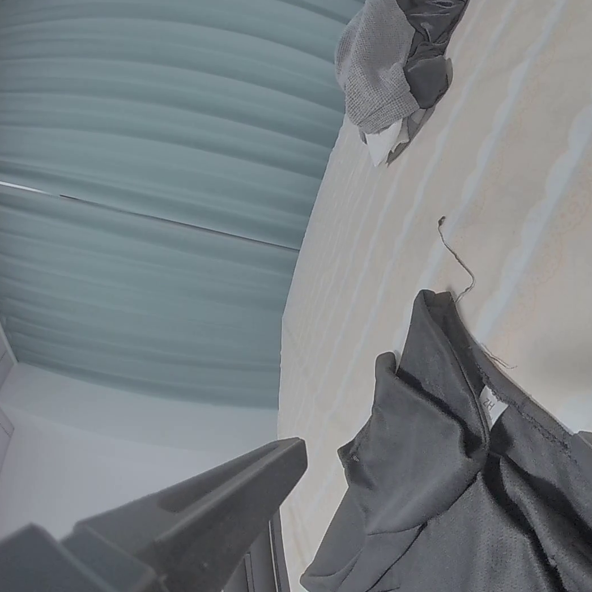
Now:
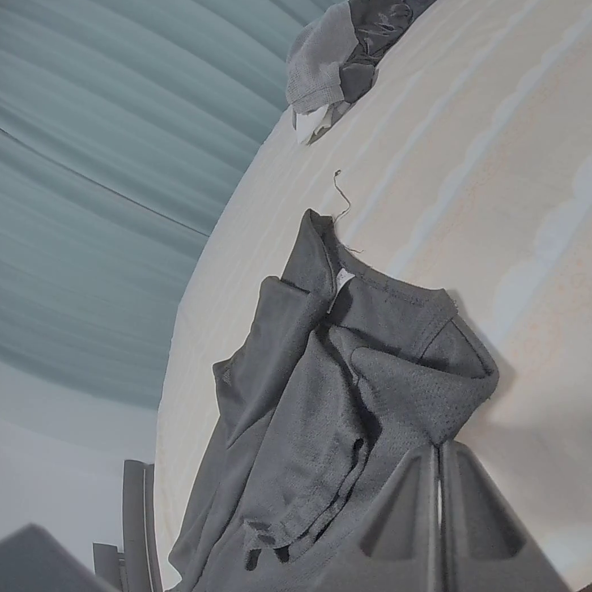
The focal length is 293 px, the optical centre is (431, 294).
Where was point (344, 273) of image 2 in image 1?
[491, 397]
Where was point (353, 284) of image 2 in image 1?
[509, 420]
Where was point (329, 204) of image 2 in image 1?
[441, 268]
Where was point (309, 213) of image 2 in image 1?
[422, 295]
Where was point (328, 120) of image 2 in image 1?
[404, 135]
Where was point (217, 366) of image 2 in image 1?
[341, 450]
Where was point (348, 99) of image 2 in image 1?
[423, 106]
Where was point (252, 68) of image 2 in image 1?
[300, 77]
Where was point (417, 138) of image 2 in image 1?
[563, 187]
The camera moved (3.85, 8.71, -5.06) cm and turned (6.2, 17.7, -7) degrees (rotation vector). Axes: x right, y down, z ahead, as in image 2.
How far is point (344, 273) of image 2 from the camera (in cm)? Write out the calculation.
Match in image 1: (491, 397)
Lens distortion: small
Corrected for the turn = (491, 397) rotated by (-6.2, -17.7, 7) degrees = (385, 434)
Parallax in y = 434 − 273 = 161 px
Pixels from centre = 434 − 294 = 140 px
Depth = (focal length × move down − pixels from centre × move ahead) / parallax = (293 × 8.71 − 140 × (-5.06)) / 161 = (2552.03 − (-708.4)) / 161 = 3260.43 / 161 = 20.3 cm
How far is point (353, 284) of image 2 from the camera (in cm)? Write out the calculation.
Match in image 1: (509, 420)
Lens distortion: too large to triangulate
Estimated depth ≈ 18.7 cm
